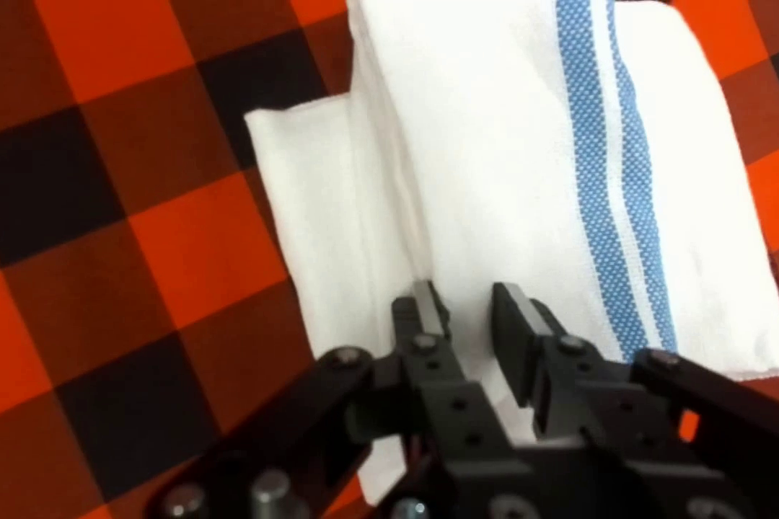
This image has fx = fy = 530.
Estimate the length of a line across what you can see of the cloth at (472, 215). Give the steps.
Physical size ≈ 16.2 cm
Edge pixels: (288, 266), (736, 143)
Size in pixels = √((736 - 288)² + (266 - 143)²) = 465 px
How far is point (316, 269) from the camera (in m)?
0.177
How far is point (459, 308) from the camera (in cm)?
15.8
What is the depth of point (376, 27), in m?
0.153
